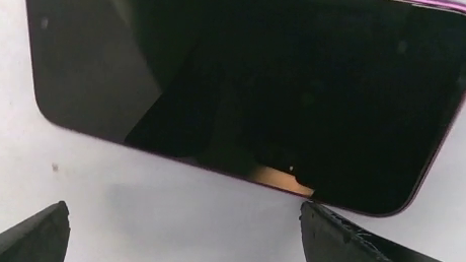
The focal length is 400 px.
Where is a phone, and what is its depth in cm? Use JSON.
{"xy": [317, 89], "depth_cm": 13.0}
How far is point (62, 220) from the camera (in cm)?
14.1
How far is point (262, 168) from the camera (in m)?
0.150
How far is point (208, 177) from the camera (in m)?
0.164
